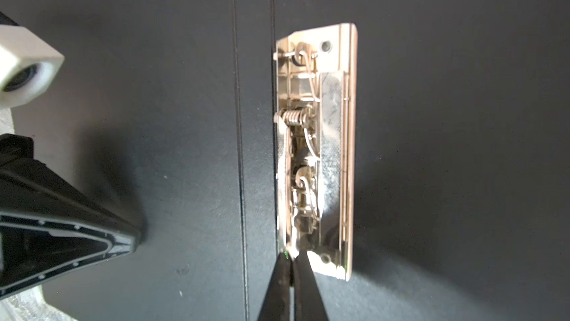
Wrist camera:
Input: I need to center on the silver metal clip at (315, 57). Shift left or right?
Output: Going by the photo, right.
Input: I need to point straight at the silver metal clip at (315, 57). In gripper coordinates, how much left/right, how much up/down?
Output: Move the gripper 12 mm to the right and 73 mm up.
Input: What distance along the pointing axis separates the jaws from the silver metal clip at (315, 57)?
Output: Approximately 32 mm.
